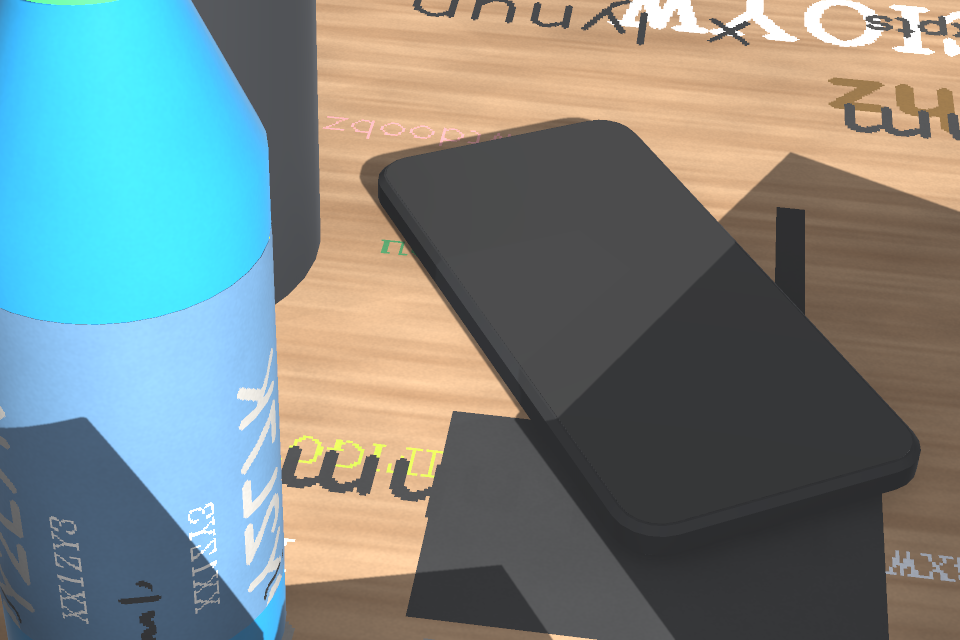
Q: what depth is the phone at (643, 338) at
I need it in centimetres. A rough figure will do. Leave out the unit.
A: 43
Q: How far does the camera sit from the spot at pixel (209, 478)? I need it in centimetres. A rough figure will do. Leave out the unit.
A: 32
Q: I'd like to know the distance between the phone at (643, 338) and the spot at pixel (478, 443). I need it in centimetres. A rough figure will do. Leave out the unit.
A: 5
Q: Work out how far the spot at pixel (269, 633) is from the spot at pixel (209, 478). I need it in centimetres. A rough figure will do. Leave out the unit.
A: 5
Q: How much farther than the spot at pixel (269, 633) is the spot at pixel (287, 166) from the camera? I need it in centimetres. A rough figure will do. Leave out the unit.
A: 8
Q: Order the spot at pixel (640, 446) and the spot at pixel (104, 161) by distance to the camera: which is closest?
A: spot at pixel (104, 161)
Q: Does the gap between the lens and the spot at pixel (478, 443) exceed 25 centimeters?
A: yes
